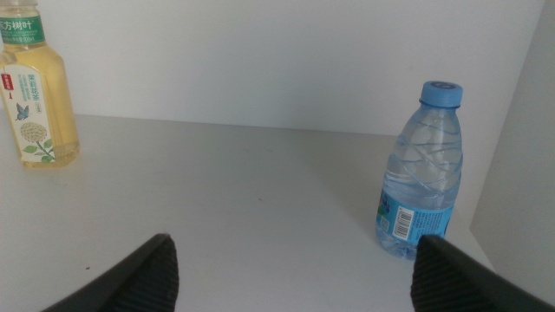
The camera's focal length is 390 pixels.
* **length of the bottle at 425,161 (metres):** 0.164
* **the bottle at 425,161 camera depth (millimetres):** 334
